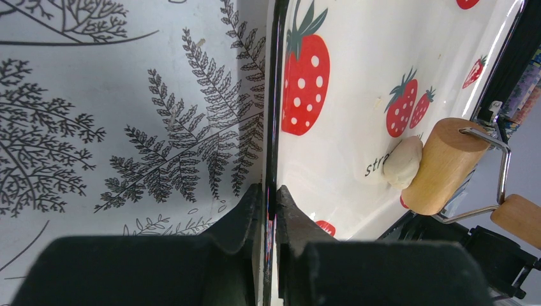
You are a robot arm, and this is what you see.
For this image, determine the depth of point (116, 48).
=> 0.081 metres
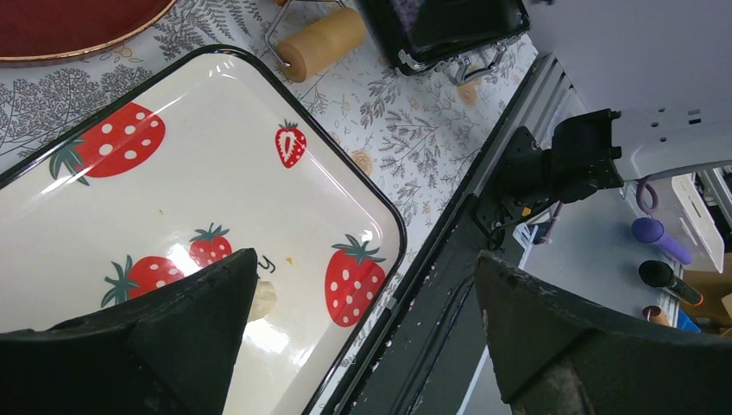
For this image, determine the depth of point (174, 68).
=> 0.292 metres
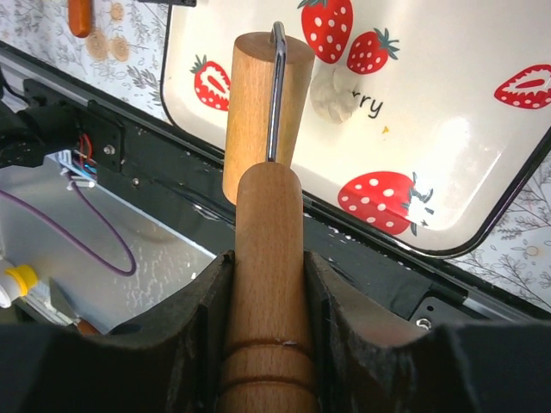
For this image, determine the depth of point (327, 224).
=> 0.396 metres
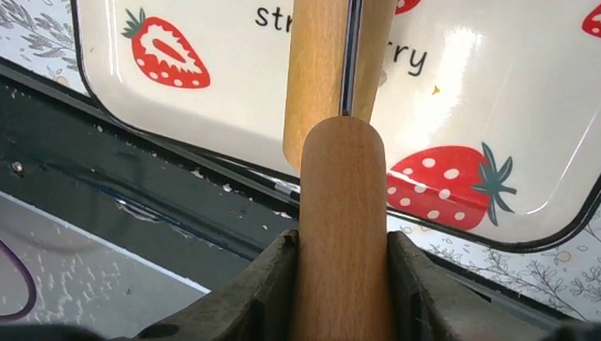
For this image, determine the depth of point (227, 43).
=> 0.318 metres
